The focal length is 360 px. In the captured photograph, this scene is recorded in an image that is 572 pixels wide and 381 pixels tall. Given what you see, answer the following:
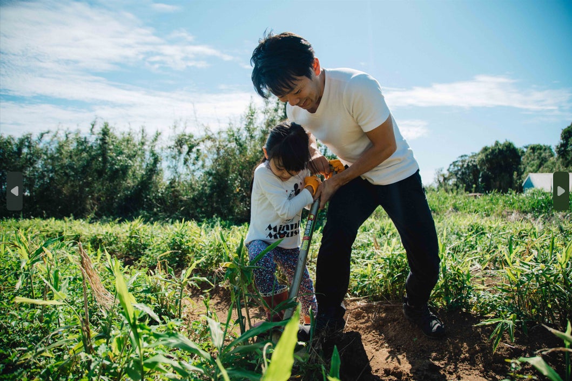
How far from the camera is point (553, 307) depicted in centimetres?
195

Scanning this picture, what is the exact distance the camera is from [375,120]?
195 centimetres

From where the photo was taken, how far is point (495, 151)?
963 inches

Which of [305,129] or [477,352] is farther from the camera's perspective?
[305,129]

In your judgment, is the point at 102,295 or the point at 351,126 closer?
the point at 102,295

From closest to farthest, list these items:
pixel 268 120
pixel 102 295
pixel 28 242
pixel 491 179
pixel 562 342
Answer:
pixel 102 295 < pixel 562 342 < pixel 28 242 < pixel 268 120 < pixel 491 179

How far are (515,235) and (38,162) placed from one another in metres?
12.0

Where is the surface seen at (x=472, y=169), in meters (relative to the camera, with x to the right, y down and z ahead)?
(13.30, -1.52, 25.34)

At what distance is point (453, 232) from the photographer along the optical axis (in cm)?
420

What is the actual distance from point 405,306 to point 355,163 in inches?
38.7

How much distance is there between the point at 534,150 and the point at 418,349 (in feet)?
141

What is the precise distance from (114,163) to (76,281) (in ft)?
29.7

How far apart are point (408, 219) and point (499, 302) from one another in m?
0.76

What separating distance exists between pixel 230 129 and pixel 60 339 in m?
7.96

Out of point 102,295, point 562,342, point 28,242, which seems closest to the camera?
point 102,295

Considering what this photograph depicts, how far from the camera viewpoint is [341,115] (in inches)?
82.2

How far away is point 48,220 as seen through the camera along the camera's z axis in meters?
6.88

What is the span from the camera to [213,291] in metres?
3.23

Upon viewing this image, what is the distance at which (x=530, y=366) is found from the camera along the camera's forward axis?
5.62ft

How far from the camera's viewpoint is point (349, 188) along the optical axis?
2.17 metres

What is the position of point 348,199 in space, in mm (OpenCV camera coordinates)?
(370, 56, 2100)

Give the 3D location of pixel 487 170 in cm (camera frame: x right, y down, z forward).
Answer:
(1394, -136, 2456)
